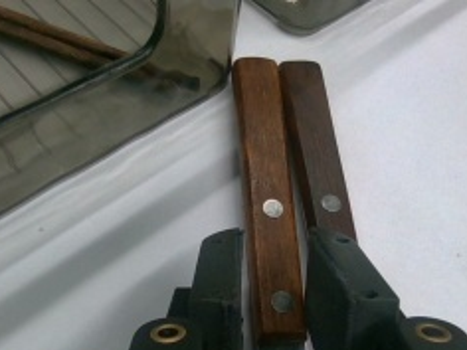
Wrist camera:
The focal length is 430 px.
What's the brown wooden handle at x=266, y=178's width? In millimetres, please. Digits only.

12

Find the distance between the brown wooden handle at x=266, y=178 and the camera. In millimetres, please. Digits only.

114

